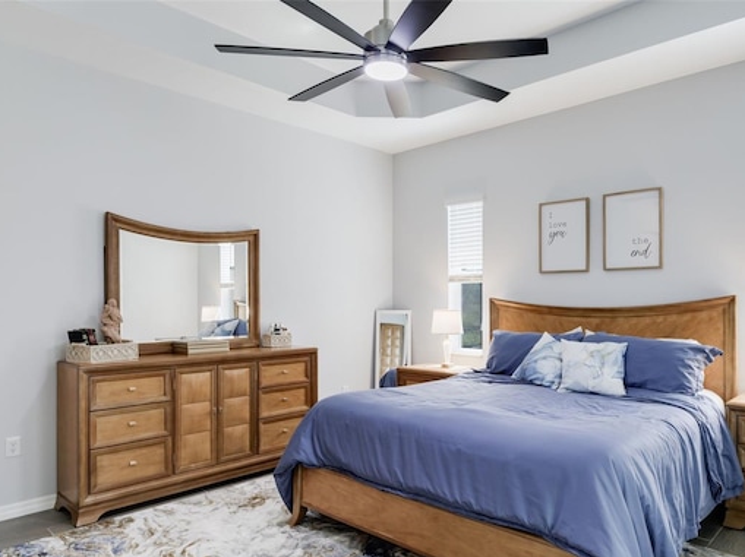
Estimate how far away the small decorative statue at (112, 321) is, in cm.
348.4
